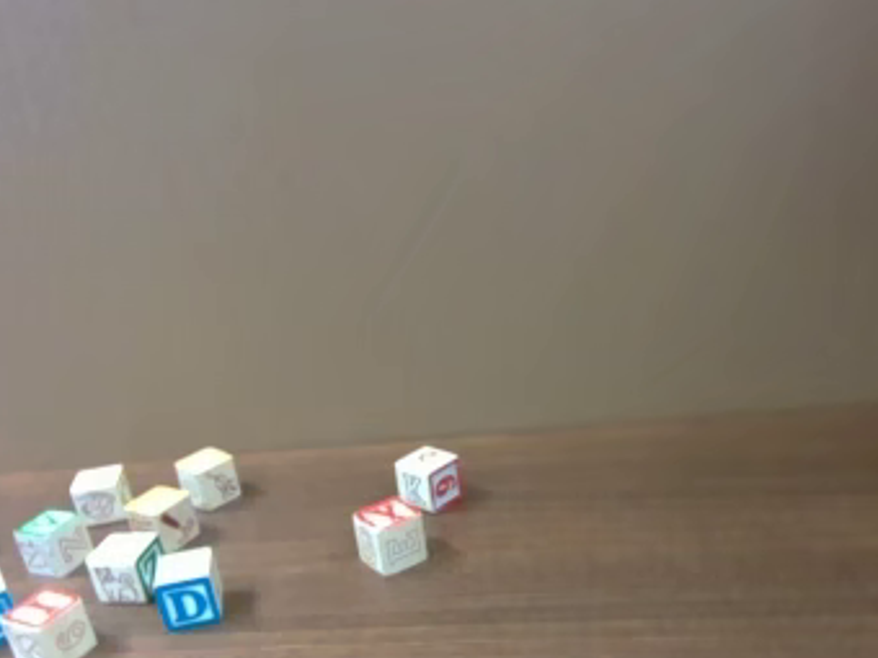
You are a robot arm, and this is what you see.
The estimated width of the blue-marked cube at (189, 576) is thirty-four millimetres.
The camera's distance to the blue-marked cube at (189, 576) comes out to four hundred thirty-seven millimetres.
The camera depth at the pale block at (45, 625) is four hundred fourteen millimetres.
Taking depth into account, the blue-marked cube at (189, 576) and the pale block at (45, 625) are seventy-two millimetres apart.
